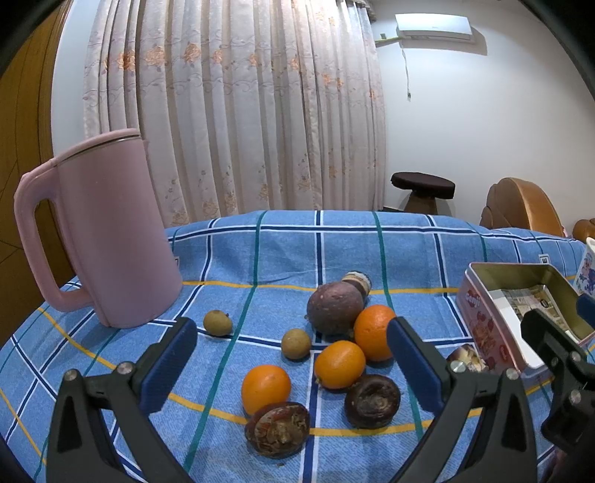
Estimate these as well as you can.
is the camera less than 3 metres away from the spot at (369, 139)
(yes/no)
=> Yes
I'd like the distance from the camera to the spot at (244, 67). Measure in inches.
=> 31.5
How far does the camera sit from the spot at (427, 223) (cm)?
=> 26.0
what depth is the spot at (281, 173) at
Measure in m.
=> 1.213
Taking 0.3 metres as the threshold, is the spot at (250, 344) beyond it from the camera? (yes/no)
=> No
